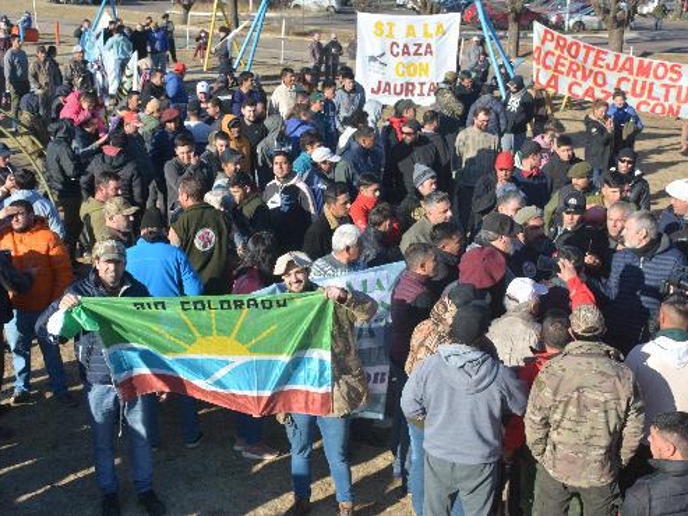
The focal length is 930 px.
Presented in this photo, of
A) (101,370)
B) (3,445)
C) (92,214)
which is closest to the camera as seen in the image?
(101,370)

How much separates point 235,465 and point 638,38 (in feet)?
115

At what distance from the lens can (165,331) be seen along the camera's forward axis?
6011 mm

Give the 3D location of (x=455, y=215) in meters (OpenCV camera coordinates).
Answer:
(1.42, -0.54, 11.79)

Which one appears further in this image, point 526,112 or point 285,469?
point 526,112

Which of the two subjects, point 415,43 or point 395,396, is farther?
point 415,43

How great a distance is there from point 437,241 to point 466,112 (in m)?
8.19

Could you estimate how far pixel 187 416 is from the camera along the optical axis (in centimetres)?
712

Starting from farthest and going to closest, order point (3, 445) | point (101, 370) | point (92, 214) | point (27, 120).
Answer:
point (27, 120) → point (92, 214) → point (3, 445) → point (101, 370)

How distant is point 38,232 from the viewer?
24.1 ft

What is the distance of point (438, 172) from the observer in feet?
35.5

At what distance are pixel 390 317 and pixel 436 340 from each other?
3.77ft

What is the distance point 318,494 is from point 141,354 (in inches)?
64.9

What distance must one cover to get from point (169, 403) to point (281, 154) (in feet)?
8.54

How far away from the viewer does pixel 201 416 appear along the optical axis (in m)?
7.65

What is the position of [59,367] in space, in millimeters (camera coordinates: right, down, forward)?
(-2359, 908, 7686)

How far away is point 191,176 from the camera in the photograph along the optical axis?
26.9 ft

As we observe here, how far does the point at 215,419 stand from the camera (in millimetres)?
7601

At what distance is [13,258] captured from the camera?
24.0 ft

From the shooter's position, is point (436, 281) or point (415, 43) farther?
point (415, 43)

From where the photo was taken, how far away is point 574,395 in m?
4.87

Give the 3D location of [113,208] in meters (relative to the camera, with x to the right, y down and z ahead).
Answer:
(-1.75, -0.38, 7.05)

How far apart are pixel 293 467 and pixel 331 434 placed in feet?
1.44
